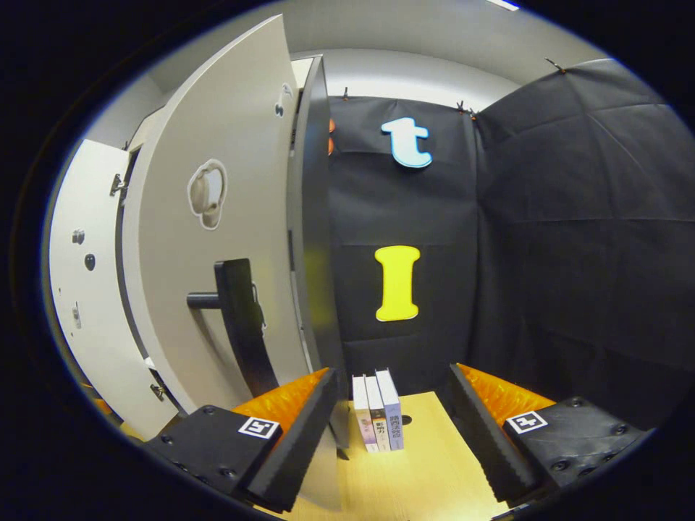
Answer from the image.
Along the optical axis, the point at (568,220) lies beyond the point at (293,132) by 70 millimeters.
Along the optical axis, the point at (367,123) lies beyond the point at (316,290) by 436 millimeters.
The point at (477,295) appears at a camera distance of 797 millimeters.
Looking through the camera, the point at (432,233) is about 810 millimeters away.
The distance from the camera to the point at (420,279) comes out to 803 millimeters.
